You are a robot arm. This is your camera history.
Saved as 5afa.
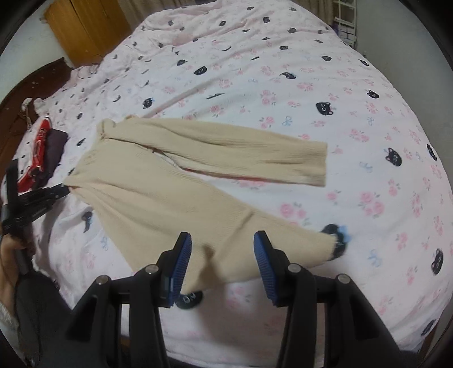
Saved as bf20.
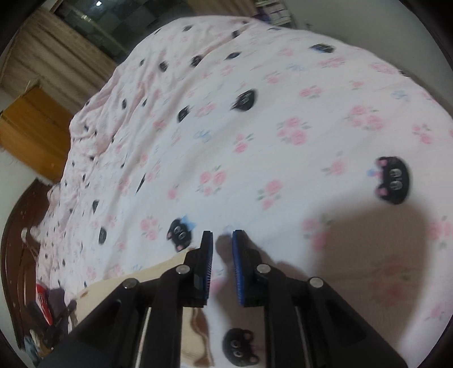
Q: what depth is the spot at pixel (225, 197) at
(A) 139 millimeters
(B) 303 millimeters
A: A
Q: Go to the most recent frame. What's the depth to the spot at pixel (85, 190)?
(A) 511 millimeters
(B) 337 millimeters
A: A
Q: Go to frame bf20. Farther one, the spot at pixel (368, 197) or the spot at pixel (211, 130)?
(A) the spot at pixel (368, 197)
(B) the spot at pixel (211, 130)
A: B
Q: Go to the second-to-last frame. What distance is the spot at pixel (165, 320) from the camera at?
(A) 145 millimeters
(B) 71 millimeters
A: A
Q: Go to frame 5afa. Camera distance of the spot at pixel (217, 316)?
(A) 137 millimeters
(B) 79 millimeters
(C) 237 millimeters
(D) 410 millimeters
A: A
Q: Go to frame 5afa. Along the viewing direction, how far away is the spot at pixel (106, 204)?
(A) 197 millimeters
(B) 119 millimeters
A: A
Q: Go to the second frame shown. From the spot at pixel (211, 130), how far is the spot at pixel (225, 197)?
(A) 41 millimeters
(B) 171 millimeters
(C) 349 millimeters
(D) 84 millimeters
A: D
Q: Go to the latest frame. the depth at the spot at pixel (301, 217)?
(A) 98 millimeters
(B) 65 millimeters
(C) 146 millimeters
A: A
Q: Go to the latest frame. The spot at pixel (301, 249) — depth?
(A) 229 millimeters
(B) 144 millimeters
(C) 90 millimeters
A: C
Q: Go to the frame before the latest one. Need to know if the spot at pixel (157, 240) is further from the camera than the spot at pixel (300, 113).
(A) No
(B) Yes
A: A
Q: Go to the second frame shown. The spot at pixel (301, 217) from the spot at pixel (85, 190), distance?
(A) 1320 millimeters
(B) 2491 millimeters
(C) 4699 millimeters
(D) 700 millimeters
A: D
